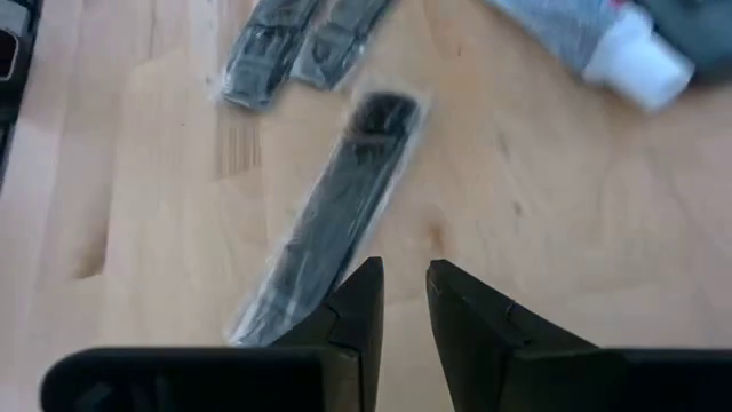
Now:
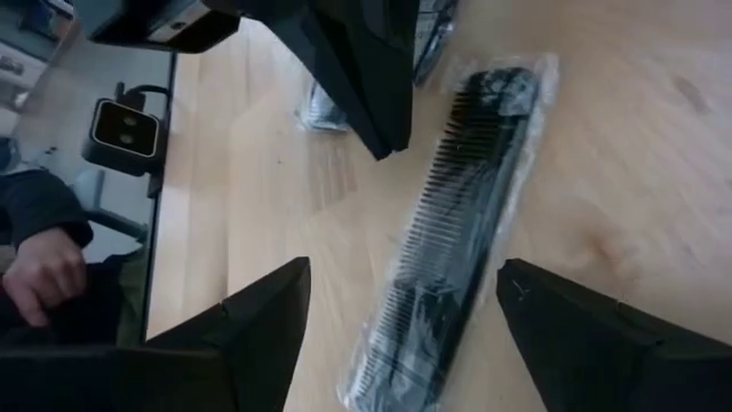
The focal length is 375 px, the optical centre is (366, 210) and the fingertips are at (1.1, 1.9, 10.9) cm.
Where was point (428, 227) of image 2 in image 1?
[320, 206]
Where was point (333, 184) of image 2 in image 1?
[238, 156]
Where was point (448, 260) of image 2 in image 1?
[333, 234]
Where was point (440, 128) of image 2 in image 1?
[343, 129]
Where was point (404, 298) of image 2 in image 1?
[293, 260]
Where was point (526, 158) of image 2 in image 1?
[401, 166]
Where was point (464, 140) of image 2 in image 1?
[359, 143]
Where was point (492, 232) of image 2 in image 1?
[368, 217]
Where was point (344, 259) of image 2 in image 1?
[242, 223]
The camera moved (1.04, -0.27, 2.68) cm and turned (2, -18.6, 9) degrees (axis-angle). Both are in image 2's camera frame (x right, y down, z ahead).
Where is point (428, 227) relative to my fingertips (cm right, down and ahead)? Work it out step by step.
Same point in image 1: (320, 206)
Lens distortion: small
Corrected for the turn = (320, 206) rotated by (-2, 18.6, -9) degrees = (444, 217)
Parallax in x = 444 - 428 = 16 px
Pixels from centre = 444 - 366 = 78 px
Depth = (focal length * move right - pixels from centre * move ahead) / parallax = (375 * 1.04 - 78 * 2.68) / 16 = (390 - 209.04) / 16 = 180.96 / 16 = 11.3 cm
Right of the camera = (x - centre x) * depth / focal length = (428 - 366) * 11.3 / 375 = 1.9 cm
Down from the camera = (y - centre y) * depth / focal length = (227 - 210) * 11.3 / 375 = 0.5 cm
From the fingertips = (right, down, depth) - fingertips = (1.9, 0.5, 11.3) - (1.1, 1.9, 10.9) = (0.8, -1.4, 0.4) cm
Between the fingers? maybe
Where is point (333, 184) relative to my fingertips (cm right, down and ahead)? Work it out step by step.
Same point in image 1: (238, 156)
Lens distortion: small
Corrected for the turn = (238, 156) rotated by (-2, 18.6, -9) degrees = (359, 182)
Parallax in x = 359 - 333 = 26 px
Pixels from centre = 359 - 366 = -7 px
Depth = (focal length * move right - pixels from centre * move ahead) / parallax = (375 * 1.04 - (-7) * 2.68) / 26 = (390 - (-18.76)) / 26 = 408.76 / 26 = 15.7 cm
Right of the camera = (x - centre x) * depth / focal length = (333 - 366) * 15.7 / 375 = -1.4 cm
Down from the camera = (y - centre y) * depth / focal length = (184 - 210) * 15.7 / 375 = -1.1 cm
From the fingertips = (right, down, depth) - fingertips = (-1.4, -1.1, 15.7) - (1.1, 1.9, 10.9) = (-2.5, -3.0, 4.8) cm
Between the fingers? no
